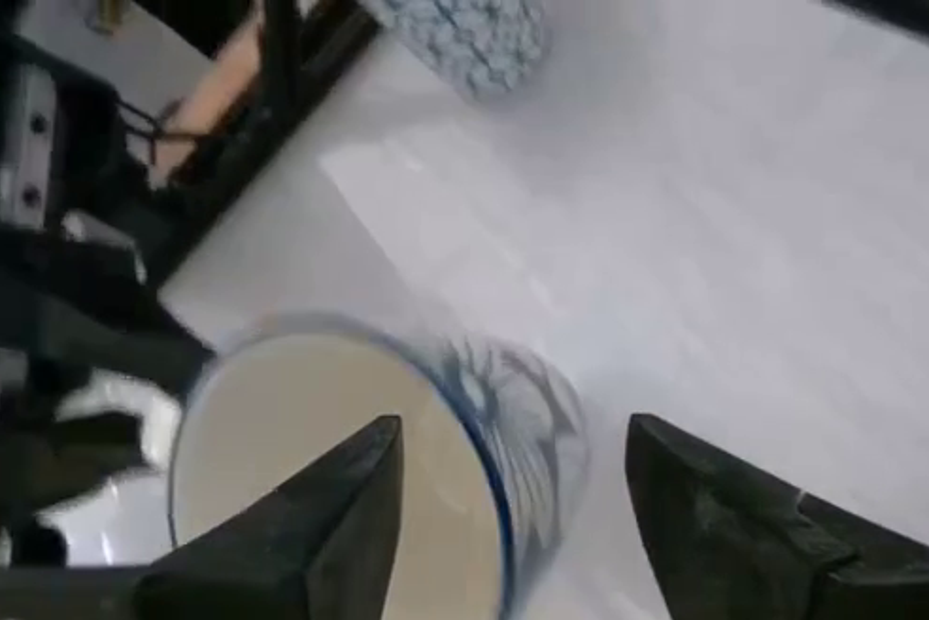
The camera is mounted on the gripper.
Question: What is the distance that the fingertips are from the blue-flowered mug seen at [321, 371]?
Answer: ~6.3 cm

